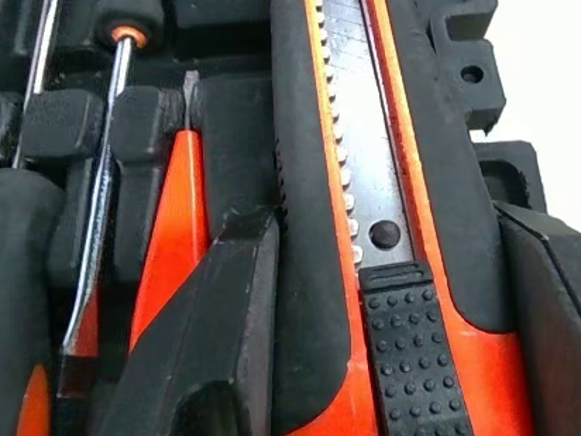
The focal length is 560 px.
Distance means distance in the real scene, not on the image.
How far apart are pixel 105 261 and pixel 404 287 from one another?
0.233 feet

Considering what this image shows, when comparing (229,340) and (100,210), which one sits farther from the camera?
(100,210)

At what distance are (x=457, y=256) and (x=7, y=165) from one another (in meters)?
0.11

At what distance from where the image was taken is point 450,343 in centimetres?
8.5

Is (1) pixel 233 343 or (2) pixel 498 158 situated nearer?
(1) pixel 233 343

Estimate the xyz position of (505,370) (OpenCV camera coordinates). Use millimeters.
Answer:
(32, 23, 82)

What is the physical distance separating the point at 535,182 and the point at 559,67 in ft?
0.22

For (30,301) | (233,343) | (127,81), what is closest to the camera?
(233,343)

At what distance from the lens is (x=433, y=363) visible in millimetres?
82

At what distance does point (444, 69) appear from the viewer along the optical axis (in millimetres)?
117

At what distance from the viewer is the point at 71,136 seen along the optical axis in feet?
0.45

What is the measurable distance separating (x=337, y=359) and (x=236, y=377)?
0.03 meters

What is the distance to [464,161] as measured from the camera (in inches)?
4.03

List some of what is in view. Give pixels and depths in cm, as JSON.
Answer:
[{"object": "utility knife", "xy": [367, 222], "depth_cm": 10.3}]

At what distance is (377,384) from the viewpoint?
3.31 inches

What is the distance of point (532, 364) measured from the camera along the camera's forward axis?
0.257ft

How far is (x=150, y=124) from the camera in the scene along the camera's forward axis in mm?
134

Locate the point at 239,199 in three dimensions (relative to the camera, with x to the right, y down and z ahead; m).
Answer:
(-0.011, -0.004, 0.120)
